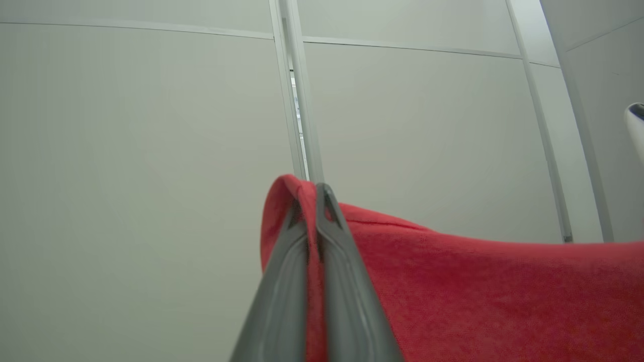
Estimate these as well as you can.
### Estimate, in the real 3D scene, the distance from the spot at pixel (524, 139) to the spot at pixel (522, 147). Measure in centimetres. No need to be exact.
3 centimeters

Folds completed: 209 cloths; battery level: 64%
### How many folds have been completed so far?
209 cloths

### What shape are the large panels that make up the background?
Rectangular

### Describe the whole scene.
A grey two-fingered gripper is pinching a piece of red fabric, which drapes off to the right. Behind it is a pale, panelled surface with light metallic strips between the panels. Part of a white object with a dark area shows at the right edge.

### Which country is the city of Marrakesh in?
Marrakesh is in Morocco.

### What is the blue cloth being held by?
The cloth is red, not blue; gripper fingers hold it.

